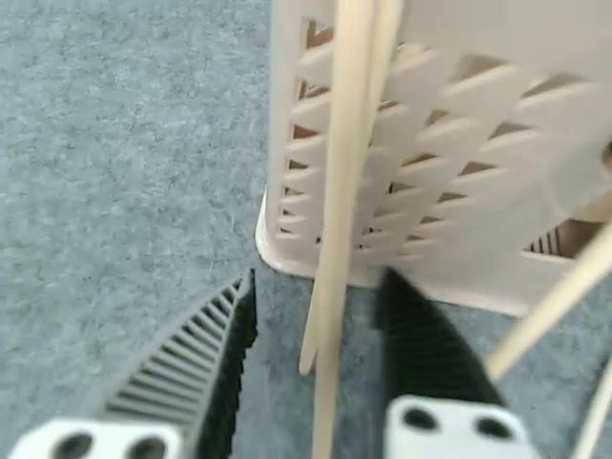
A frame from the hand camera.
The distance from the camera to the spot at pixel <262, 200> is 20.2 cm.
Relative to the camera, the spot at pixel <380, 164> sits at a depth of 12.0 cm.
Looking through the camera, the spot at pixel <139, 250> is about 19.1 cm away.
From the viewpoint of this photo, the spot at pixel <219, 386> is 9.1 cm away.
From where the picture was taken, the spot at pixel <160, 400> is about 8.5 cm away.
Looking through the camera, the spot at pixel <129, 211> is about 19.7 cm away.
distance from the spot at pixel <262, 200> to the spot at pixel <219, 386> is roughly 12.0 cm
